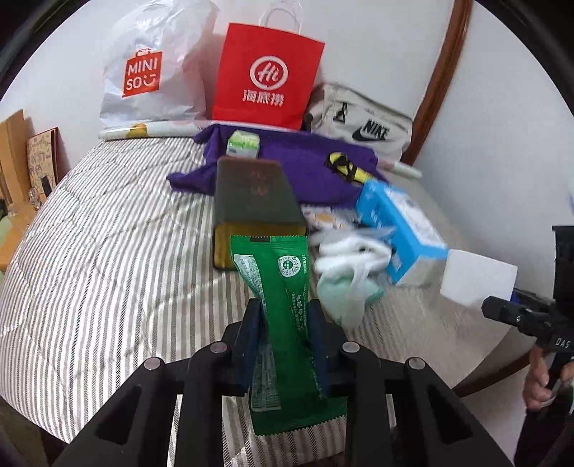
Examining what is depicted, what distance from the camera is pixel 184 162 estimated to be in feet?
1.047

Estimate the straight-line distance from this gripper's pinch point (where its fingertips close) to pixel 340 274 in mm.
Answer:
77

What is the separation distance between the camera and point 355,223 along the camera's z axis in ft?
1.020

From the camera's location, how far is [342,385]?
0.212ft

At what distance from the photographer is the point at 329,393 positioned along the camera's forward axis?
6.5 cm

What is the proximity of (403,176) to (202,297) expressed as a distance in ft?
2.132

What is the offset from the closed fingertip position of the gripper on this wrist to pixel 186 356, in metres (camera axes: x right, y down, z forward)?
(-0.074, 0.046, 0.011)

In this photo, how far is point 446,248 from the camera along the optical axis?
234 mm

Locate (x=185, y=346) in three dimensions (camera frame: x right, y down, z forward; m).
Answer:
(-0.075, 0.074, 0.147)

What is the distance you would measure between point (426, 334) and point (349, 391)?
0.214m

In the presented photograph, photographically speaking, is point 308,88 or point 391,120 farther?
point 391,120

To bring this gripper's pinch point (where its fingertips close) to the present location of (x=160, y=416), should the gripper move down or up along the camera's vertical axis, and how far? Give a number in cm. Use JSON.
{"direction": "down", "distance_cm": 1.9}

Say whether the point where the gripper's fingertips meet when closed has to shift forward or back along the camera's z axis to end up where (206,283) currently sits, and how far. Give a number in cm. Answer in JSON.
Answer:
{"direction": "forward", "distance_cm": 5.9}

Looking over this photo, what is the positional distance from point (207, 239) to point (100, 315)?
137 millimetres

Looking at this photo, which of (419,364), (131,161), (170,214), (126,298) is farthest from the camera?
(131,161)

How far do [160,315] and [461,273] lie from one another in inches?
10.89

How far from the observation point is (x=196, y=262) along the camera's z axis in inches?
7.88

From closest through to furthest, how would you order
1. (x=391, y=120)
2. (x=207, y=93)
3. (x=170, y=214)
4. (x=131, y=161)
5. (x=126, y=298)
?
(x=126, y=298), (x=170, y=214), (x=131, y=161), (x=207, y=93), (x=391, y=120)

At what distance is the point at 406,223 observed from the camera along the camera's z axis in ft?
0.795

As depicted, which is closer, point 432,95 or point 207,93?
point 207,93

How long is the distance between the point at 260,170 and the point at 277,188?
3.4 centimetres

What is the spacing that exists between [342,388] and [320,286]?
0.142 metres

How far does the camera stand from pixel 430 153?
641mm

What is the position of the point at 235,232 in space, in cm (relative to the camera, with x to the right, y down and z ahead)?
(-3.7, -1.3, 17.0)

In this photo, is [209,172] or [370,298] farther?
[209,172]

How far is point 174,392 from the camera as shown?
2.50 inches

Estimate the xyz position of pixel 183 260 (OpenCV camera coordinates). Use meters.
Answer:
(-0.096, 0.010, 0.197)
